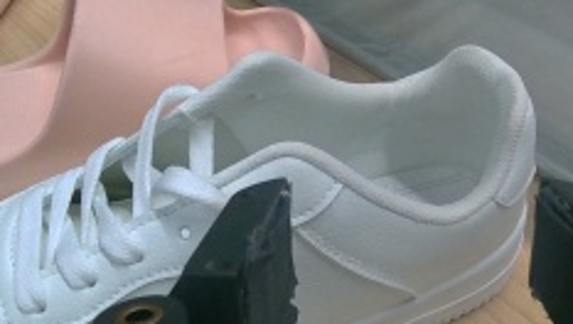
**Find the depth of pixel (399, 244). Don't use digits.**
Seventeen centimetres

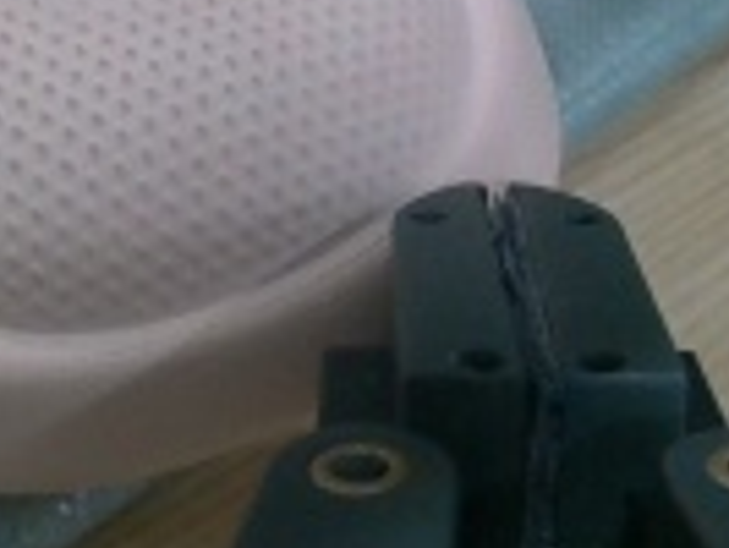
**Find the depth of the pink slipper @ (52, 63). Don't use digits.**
Eleven centimetres

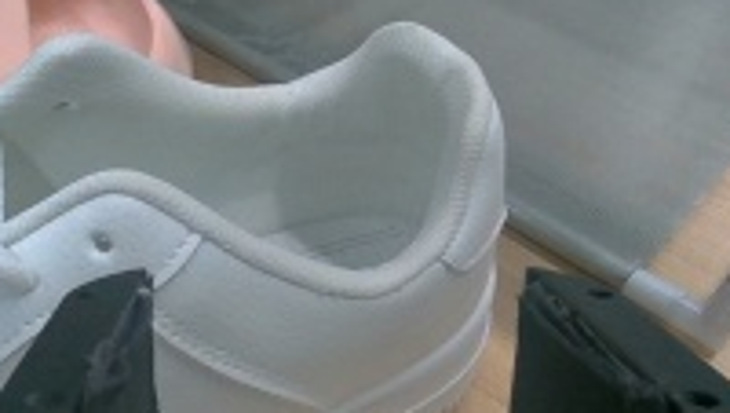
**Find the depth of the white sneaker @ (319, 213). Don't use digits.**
Twenty-four centimetres

